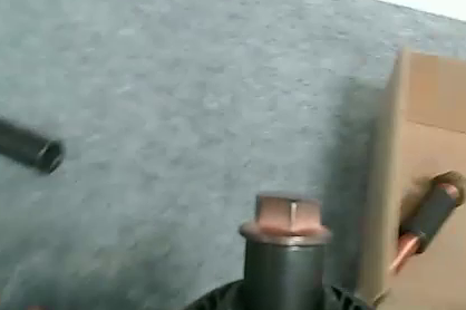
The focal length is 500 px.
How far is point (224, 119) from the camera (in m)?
0.293
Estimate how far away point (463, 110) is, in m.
0.300
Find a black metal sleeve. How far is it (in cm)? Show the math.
Pixel: (3, 137)
Edge pixels: (15, 161), (28, 129)
Size in pixels = √((28 − 15)² + (161 − 129)²) = 35 px
Real size ≈ 1.7 cm
Distance = focal length × real size / size in pixels = 500 × 1.7 / 35 = 24.3 cm
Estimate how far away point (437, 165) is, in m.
0.293
